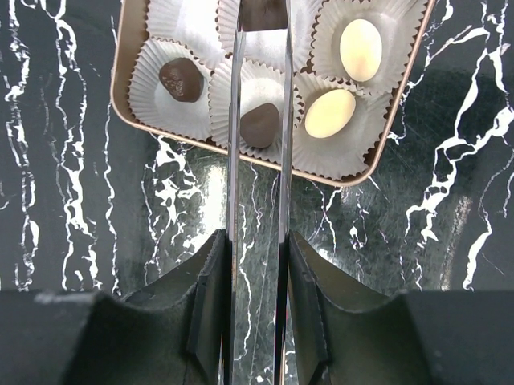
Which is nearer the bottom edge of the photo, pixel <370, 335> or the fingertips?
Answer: Pixel <370, 335> is closer to the bottom edge than the fingertips.
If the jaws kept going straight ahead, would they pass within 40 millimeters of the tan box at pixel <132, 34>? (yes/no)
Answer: No
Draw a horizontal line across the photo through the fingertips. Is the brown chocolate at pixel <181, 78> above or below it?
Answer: In the photo, the brown chocolate at pixel <181, 78> is above the fingertips.
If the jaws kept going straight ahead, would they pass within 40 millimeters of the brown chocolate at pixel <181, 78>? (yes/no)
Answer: No
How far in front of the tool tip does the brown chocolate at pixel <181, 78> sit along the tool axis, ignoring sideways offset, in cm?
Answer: The brown chocolate at pixel <181, 78> is 13.8 centimeters ahead.
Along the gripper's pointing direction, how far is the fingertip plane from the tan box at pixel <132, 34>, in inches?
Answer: Around 5.8 inches to go.
